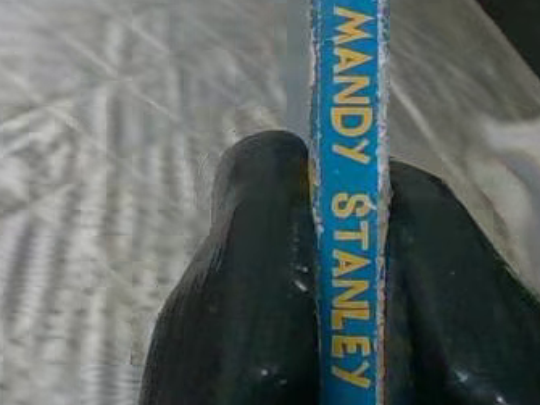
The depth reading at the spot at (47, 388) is 45.3 cm.
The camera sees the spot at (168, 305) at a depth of 7.1 cm.
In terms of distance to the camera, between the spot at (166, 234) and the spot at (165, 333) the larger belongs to the spot at (166, 234).
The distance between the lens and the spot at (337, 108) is 6.8 cm.
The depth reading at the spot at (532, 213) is 70.2 cm.
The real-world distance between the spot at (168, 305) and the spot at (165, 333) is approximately 0.4 cm.
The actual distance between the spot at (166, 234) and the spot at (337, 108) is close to 52.3 cm.
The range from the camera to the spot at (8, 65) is 66.7 cm.
